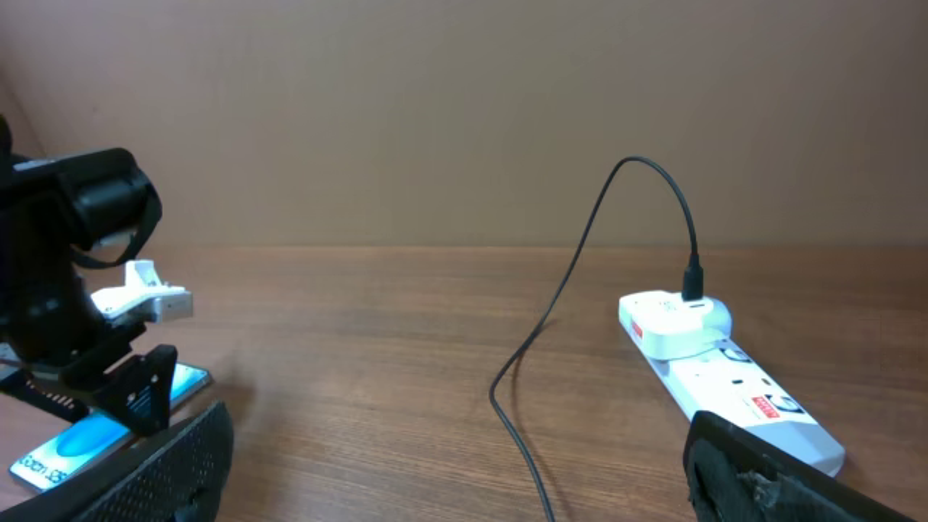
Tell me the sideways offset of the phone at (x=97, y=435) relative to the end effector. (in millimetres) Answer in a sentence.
The lateral offset of the phone at (x=97, y=435) from the gripper fingertips is 300 mm to the left.
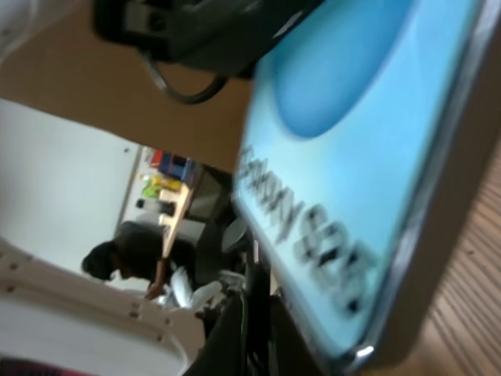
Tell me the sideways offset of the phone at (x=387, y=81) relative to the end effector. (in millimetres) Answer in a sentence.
The lateral offset of the phone at (x=387, y=81) from the gripper fingertips is 15 mm to the right.
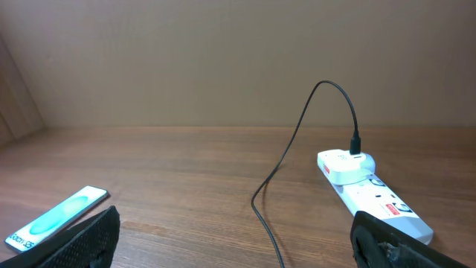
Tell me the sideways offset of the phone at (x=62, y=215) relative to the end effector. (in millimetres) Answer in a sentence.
The lateral offset of the phone at (x=62, y=215) from the gripper fingertips is 294 mm to the left.
